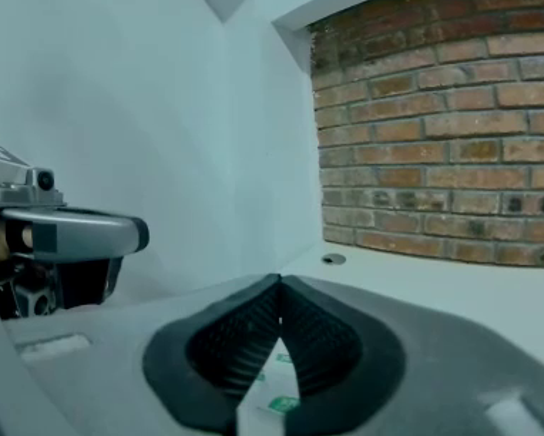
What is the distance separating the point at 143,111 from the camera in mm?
407

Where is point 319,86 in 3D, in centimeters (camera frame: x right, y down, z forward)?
(14.5, -39.1, 55.8)

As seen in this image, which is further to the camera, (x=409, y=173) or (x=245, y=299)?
(x=409, y=173)

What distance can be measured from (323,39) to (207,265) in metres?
0.747

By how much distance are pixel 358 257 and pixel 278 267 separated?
0.217m

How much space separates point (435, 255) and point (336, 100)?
0.499 meters

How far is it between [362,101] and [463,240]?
1.436ft

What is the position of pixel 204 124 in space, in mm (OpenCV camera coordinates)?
(-181, -241, 518)

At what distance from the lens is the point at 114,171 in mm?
394

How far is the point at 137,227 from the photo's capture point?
0.462ft

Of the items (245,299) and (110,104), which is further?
(110,104)

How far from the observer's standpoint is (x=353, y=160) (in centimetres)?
56.1

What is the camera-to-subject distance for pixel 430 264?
18.63 inches

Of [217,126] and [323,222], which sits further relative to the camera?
[323,222]

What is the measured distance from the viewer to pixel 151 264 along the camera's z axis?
0.481 m

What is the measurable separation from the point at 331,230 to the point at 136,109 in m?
0.628

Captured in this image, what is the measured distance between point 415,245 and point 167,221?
0.624 meters

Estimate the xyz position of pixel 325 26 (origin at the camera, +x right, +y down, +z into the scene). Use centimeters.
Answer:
(16.3, -56.7, 47.7)

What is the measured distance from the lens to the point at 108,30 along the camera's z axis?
299mm

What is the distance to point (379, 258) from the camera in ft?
1.801

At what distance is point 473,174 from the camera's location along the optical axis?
37.2 centimetres

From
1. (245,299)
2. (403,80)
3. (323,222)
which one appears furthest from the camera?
(323,222)

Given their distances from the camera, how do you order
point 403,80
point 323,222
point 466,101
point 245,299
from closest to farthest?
1. point 245,299
2. point 466,101
3. point 403,80
4. point 323,222
